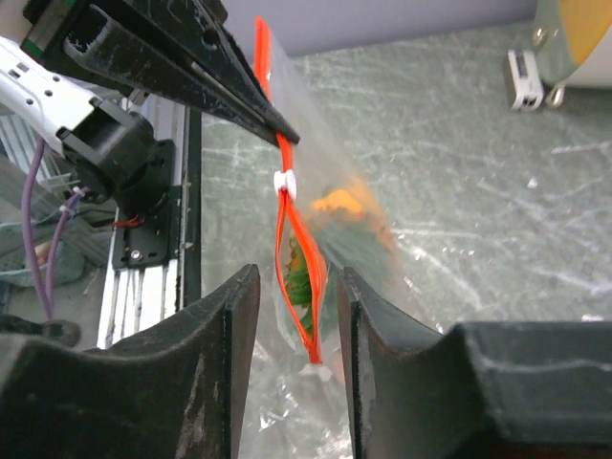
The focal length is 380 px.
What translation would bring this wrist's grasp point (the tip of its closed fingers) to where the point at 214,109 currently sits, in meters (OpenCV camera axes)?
(-0.047, -0.076, 0.041)

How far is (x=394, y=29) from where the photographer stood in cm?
65.2

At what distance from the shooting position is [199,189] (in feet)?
1.70

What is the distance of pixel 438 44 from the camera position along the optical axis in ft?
2.06

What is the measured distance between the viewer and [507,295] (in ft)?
1.36

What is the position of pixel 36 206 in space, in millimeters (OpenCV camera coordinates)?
(-747, -56, 1005)

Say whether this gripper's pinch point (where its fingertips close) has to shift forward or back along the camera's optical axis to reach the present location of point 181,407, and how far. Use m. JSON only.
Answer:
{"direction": "back", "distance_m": 0.092}

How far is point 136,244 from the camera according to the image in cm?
47.1

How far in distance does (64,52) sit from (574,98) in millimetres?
637

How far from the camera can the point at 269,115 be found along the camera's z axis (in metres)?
0.21

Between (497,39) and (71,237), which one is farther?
(71,237)

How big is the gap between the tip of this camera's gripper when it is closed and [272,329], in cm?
28.6

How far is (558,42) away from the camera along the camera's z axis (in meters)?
0.49

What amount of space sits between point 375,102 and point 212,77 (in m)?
0.43

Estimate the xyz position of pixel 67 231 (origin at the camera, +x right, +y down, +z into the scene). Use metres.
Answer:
(-0.749, 0.015, 1.135)

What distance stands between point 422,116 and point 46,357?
578mm

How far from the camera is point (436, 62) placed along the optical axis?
1.988ft

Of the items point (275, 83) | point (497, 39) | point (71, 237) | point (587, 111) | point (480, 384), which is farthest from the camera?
point (71, 237)

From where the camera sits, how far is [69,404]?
0.109 feet

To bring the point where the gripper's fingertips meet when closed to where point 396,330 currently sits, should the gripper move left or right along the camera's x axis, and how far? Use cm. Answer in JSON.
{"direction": "right", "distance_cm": 2.1}

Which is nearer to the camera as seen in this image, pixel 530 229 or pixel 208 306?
pixel 208 306

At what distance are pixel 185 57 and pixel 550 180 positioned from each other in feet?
1.58

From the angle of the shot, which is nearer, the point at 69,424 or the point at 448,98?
the point at 69,424

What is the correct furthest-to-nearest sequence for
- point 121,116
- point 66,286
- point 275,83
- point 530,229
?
point 66,286, point 530,229, point 121,116, point 275,83

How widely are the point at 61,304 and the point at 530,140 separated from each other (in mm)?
1478

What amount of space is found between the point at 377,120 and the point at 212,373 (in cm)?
53.2

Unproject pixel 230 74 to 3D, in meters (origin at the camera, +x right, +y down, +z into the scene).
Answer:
(-0.040, -0.075, 0.184)
